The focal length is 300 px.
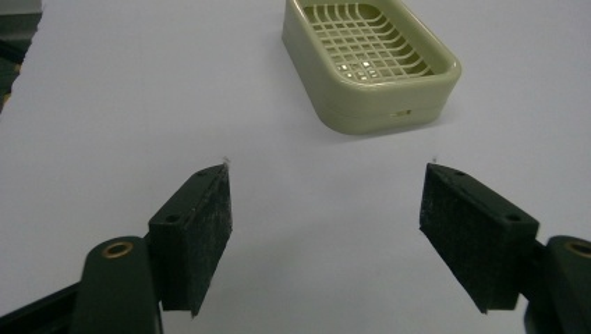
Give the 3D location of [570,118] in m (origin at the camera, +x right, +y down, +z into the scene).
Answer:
(0.193, -0.034, 0.210)

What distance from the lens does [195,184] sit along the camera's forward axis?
8.6 cm

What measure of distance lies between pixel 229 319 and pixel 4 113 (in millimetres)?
173

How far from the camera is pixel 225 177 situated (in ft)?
0.31

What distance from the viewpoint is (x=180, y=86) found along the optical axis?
195mm

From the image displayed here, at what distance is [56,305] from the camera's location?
0.06 m

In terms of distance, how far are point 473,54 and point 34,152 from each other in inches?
12.16

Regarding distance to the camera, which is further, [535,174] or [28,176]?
[535,174]

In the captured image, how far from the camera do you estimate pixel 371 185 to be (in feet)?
0.53

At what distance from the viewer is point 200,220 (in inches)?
2.95

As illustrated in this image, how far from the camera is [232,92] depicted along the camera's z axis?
0.20 metres

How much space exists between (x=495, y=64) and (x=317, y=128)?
0.17 m

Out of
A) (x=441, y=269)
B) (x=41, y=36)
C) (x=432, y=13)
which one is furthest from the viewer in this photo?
(x=432, y=13)

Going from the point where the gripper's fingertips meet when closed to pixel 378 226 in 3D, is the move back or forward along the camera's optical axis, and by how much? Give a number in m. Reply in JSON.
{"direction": "forward", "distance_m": 0.035}

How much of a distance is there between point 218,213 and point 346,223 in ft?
0.26

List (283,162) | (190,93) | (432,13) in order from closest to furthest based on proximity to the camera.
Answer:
1. (283,162)
2. (190,93)
3. (432,13)

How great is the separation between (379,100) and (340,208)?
0.213 feet

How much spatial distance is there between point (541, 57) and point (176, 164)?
302 millimetres

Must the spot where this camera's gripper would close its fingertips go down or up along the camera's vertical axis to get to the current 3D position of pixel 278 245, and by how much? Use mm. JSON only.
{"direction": "down", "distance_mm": 28}

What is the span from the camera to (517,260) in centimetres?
6.8

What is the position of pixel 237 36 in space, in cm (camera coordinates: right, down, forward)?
(-4.5, -10.1, 23.4)

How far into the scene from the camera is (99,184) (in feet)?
0.49

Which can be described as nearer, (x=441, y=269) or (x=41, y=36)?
(x=441, y=269)

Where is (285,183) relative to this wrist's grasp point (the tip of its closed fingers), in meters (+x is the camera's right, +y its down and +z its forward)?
(-0.015, 0.001, 0.045)

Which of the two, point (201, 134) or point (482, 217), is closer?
point (482, 217)

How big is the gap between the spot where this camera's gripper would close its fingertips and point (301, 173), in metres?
0.05

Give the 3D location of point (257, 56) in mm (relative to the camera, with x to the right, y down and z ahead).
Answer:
(-28, -81, 221)
